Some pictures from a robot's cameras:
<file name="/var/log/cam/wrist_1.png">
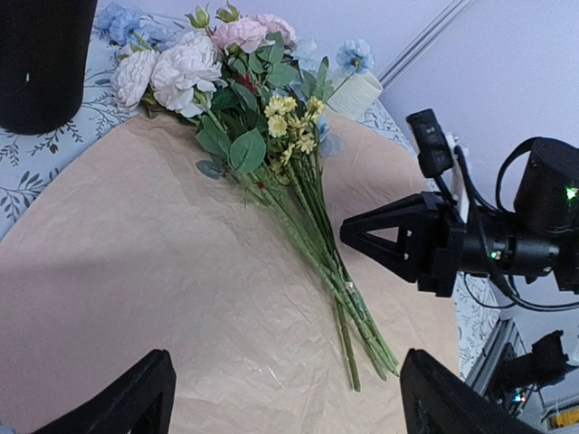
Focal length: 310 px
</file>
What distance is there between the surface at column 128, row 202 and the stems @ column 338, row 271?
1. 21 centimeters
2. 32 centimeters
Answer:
1
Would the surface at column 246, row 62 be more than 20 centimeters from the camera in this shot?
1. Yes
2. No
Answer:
1
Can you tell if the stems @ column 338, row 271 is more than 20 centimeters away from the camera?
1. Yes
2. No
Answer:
1
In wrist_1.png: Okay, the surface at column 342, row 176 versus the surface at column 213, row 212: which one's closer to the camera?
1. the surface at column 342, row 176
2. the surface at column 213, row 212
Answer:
2
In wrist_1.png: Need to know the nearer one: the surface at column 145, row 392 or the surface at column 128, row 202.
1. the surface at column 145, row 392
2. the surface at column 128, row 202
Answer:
1
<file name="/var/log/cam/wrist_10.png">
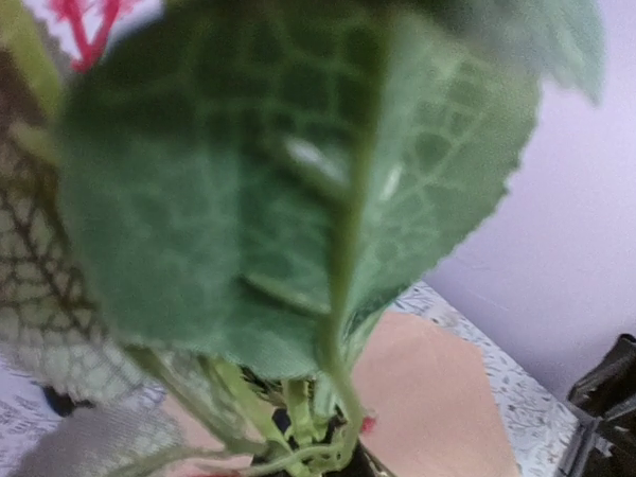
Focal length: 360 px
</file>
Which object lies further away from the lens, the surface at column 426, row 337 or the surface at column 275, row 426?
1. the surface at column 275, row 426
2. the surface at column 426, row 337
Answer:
2
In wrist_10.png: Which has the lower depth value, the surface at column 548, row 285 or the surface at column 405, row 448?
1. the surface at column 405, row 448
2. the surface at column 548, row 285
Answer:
1
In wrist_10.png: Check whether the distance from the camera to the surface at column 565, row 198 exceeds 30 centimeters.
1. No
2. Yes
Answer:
2
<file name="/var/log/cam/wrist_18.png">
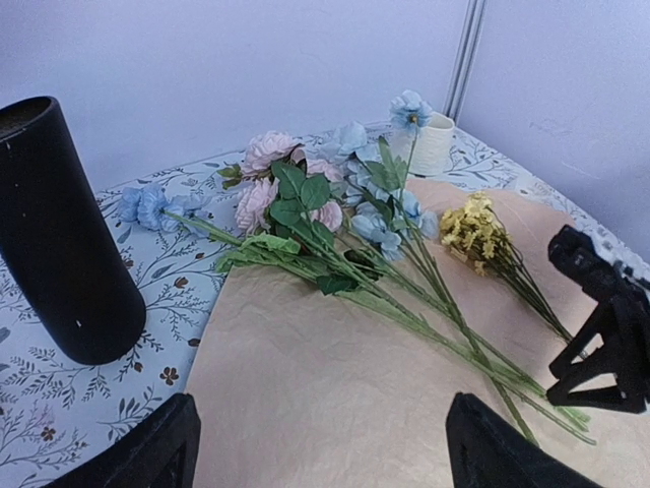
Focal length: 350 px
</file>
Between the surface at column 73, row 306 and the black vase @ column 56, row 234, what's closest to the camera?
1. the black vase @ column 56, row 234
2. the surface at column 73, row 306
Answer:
1
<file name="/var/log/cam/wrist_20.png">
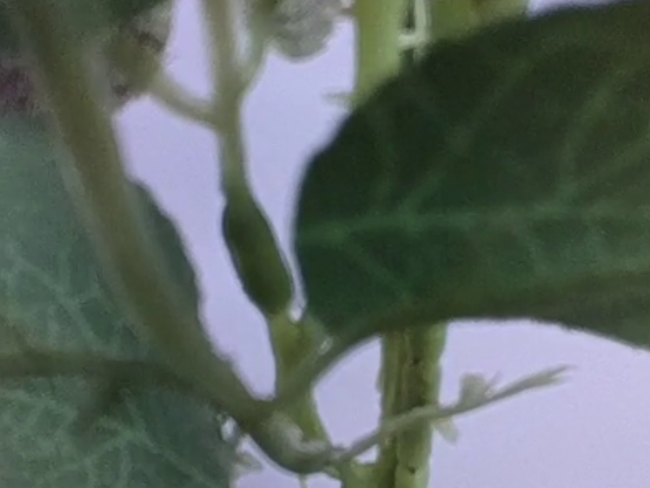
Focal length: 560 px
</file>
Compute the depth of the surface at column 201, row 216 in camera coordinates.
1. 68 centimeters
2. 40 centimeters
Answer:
2
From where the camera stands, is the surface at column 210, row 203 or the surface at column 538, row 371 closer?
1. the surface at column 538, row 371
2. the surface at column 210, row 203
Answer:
2
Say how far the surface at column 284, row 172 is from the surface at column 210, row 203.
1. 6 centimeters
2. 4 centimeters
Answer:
1
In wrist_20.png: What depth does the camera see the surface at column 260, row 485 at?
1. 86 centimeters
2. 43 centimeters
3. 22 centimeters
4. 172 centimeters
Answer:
2
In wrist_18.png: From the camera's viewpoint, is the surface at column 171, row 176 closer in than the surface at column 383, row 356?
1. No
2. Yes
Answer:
1
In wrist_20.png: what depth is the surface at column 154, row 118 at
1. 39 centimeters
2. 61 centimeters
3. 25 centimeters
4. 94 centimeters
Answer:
1
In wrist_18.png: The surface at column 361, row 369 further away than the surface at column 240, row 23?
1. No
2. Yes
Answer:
1
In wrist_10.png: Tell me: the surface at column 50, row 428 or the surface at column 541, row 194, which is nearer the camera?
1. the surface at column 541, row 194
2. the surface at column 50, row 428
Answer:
2
